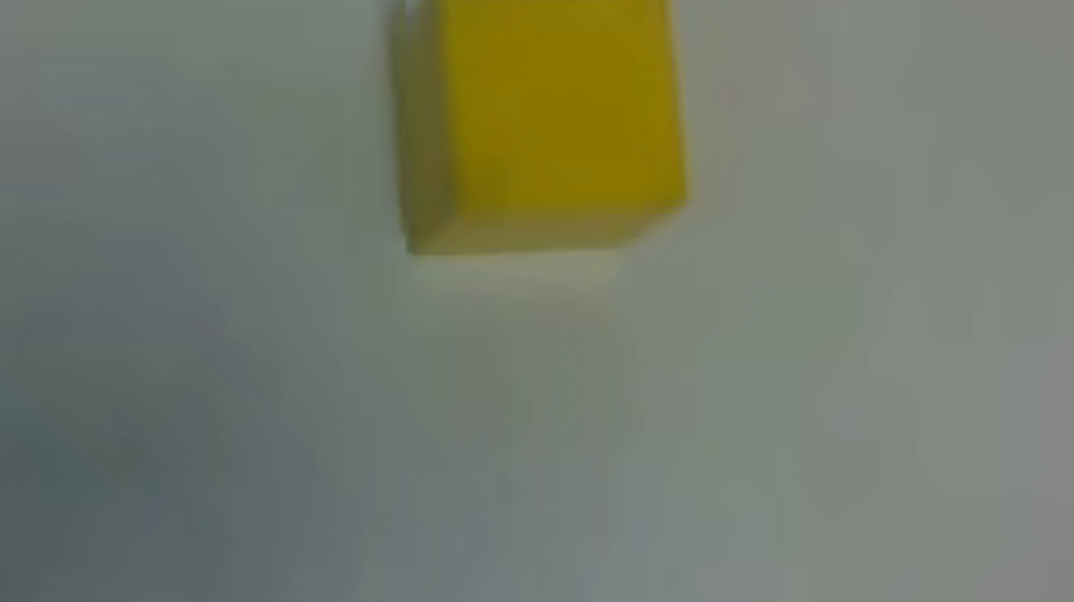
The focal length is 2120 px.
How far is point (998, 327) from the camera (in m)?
0.405
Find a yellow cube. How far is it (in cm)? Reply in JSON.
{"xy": [540, 141], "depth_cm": 34.4}
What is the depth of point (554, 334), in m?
0.382
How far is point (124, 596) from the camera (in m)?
0.355
